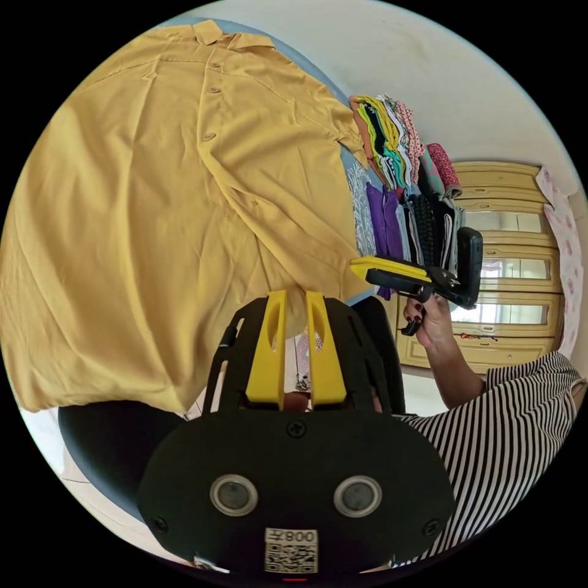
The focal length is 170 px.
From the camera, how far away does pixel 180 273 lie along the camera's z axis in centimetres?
16.3

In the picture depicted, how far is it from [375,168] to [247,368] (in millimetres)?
1042

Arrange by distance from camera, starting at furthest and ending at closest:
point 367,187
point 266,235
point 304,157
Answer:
1. point 367,187
2. point 304,157
3. point 266,235

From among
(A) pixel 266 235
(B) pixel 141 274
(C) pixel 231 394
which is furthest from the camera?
(A) pixel 266 235

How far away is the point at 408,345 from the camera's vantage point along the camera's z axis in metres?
1.83

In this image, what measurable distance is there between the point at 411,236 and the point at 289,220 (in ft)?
3.48

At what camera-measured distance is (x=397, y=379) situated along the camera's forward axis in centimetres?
47.0

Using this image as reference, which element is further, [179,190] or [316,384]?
[179,190]

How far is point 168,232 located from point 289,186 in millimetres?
240

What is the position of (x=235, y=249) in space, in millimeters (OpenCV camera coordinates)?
(-80, -66, 218)

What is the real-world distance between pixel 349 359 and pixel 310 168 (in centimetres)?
42.4

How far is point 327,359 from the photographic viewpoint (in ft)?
0.25

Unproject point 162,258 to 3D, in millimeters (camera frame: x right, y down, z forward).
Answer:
(-141, -42, 147)

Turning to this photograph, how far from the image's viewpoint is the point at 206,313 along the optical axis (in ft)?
0.60

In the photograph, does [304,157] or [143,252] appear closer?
[143,252]

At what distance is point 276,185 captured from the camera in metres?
0.27

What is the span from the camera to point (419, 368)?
178.3 cm

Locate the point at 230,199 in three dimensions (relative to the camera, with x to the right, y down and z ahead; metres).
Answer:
(-0.090, -0.137, 0.206)

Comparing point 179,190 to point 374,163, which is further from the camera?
point 374,163

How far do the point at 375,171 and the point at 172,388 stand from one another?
1118 millimetres

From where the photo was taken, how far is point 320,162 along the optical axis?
36.2 cm

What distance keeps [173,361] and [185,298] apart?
2.69 inches

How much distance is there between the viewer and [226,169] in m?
0.20
